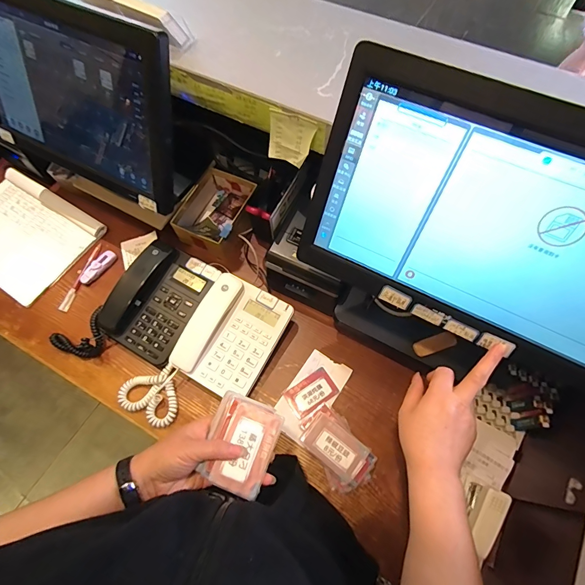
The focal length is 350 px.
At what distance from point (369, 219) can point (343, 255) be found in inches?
2.25

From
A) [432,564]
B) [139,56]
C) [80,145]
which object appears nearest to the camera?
[432,564]

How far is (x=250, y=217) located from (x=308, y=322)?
0.26 metres

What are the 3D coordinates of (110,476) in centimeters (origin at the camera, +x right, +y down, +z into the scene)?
(-19.3, 19.6, 37.6)

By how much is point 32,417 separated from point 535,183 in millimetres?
1800

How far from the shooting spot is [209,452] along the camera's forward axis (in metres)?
0.39

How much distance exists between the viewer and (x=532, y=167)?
32.5cm

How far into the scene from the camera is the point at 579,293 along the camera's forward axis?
359 millimetres

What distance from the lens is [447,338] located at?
56.1 centimetres

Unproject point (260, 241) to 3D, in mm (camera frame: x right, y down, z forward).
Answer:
(-72, -113, 779)

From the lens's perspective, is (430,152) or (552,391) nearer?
(430,152)

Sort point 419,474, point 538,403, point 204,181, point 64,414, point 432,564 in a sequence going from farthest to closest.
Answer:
point 64,414 > point 204,181 > point 538,403 > point 419,474 > point 432,564

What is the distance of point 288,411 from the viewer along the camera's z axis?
0.61 metres

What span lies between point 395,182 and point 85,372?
0.63m

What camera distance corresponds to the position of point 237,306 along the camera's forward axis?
63.6 cm

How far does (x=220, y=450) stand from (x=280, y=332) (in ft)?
0.85

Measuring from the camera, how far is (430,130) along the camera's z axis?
344mm

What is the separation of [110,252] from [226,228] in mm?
267

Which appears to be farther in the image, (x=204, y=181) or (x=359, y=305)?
(x=204, y=181)

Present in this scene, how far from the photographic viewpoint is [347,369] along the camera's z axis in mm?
633

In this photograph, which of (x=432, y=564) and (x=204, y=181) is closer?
(x=432, y=564)

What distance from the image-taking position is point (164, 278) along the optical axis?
0.68 m

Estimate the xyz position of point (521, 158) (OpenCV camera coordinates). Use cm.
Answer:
(21.1, -12.4, 32.6)
